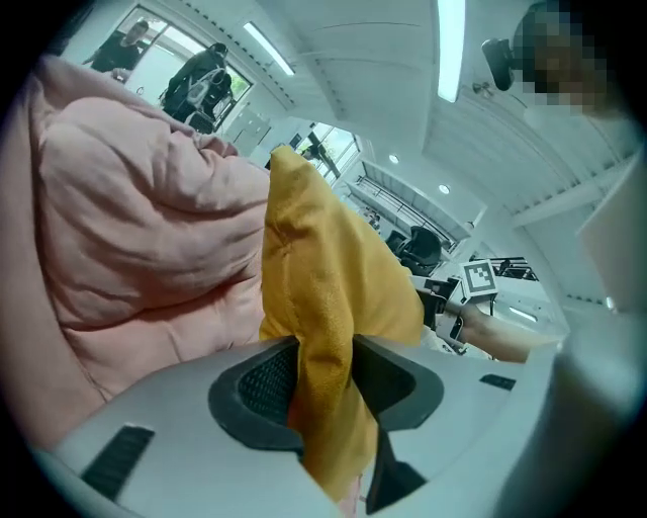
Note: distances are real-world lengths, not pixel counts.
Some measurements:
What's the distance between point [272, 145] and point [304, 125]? It comes to 137 centimeters.
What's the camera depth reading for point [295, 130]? Depth: 387 centimeters.
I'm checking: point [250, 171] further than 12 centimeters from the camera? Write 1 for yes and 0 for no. 1
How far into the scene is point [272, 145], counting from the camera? Approximately 370 centimeters.
